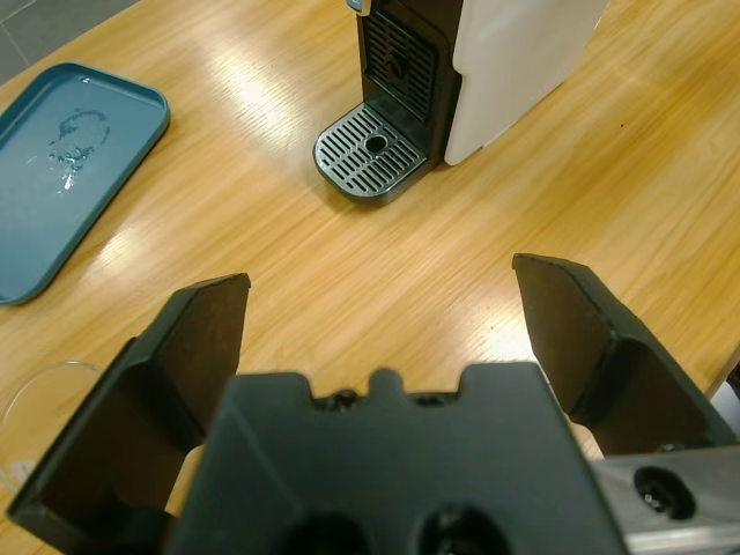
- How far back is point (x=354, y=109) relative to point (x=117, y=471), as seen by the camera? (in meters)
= 0.245
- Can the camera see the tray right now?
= yes
